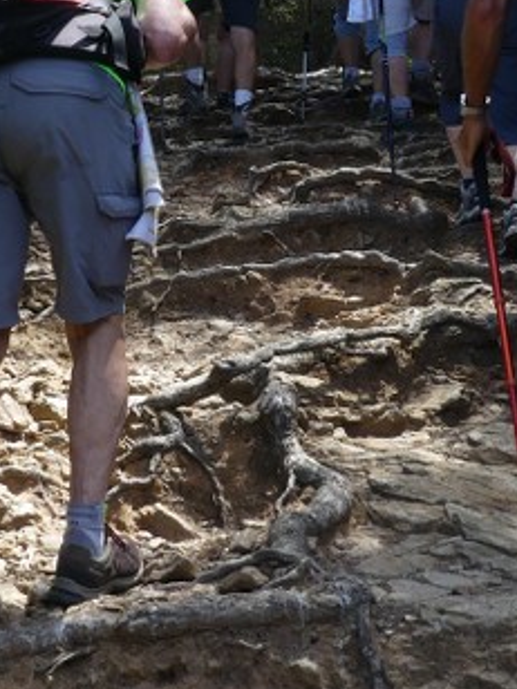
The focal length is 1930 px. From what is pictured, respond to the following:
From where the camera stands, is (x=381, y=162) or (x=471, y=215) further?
(x=381, y=162)

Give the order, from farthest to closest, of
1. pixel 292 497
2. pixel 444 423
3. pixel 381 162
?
pixel 381 162
pixel 444 423
pixel 292 497

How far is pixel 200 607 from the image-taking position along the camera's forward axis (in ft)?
14.6

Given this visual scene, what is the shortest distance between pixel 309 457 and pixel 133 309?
217 cm

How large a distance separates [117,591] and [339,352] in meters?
2.26

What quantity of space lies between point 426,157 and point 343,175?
102 centimetres

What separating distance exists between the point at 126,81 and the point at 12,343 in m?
2.63

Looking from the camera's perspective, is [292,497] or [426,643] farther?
[292,497]

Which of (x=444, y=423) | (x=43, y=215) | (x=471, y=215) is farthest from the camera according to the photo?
(x=471, y=215)

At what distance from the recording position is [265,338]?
7422 mm

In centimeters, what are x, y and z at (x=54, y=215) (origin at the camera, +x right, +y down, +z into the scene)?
(-47, -30, 447)

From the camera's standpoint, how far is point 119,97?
455cm

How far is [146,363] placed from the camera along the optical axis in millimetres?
7186

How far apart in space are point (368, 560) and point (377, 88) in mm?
6664

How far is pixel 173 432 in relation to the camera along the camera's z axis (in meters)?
6.08

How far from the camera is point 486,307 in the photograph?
731cm

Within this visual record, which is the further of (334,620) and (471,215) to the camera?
(471,215)

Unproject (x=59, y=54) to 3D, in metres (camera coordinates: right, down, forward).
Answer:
(-0.46, -0.67, 4.45)

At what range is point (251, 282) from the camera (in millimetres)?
7976

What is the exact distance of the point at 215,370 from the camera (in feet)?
21.3

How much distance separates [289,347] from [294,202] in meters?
2.70

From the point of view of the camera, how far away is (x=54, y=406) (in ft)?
21.4

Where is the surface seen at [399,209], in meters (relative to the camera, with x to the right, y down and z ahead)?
(0.65, -0.62, 8.85)
